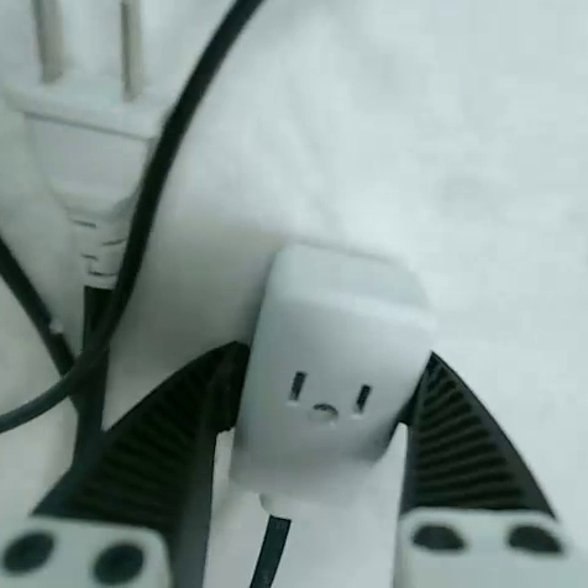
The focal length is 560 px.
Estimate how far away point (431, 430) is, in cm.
10.0
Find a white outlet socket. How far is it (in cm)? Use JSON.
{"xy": [325, 366], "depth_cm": 11.2}
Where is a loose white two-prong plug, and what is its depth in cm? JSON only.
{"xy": [90, 119], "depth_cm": 10.8}
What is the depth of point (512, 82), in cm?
10.3
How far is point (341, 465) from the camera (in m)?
0.12
